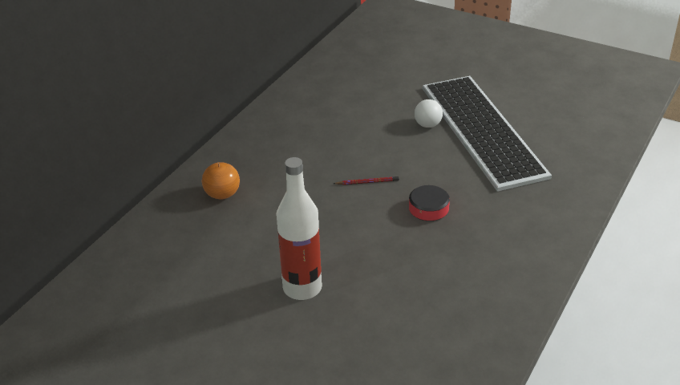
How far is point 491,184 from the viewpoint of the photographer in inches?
79.98

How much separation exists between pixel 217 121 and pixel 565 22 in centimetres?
264.2

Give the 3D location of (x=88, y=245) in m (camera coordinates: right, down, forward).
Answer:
(-0.541, 0.113, 2.000)

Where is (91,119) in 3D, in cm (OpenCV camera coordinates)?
(-50.5, -14.7, 188.6)

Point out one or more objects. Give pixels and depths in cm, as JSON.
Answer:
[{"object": "bottle", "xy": [298, 237], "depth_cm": 167.4}, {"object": "ball", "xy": [428, 113], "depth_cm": 216.1}]

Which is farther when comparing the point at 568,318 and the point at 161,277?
the point at 568,318

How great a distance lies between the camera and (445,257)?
1857 mm

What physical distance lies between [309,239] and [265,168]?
17.75 inches

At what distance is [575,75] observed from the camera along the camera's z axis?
7.770 feet

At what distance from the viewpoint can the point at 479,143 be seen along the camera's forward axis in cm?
212.8

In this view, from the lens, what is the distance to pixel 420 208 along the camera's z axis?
1927mm

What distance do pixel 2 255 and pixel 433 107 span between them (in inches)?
39.27

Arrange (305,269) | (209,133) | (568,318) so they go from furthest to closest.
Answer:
1. (568,318)
2. (209,133)
3. (305,269)

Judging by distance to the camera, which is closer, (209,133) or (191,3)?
(191,3)

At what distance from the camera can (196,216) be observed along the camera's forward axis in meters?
1.975

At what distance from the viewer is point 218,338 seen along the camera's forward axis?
67.15 inches

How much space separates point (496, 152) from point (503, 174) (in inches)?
3.13

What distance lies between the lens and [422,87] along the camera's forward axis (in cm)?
232.7
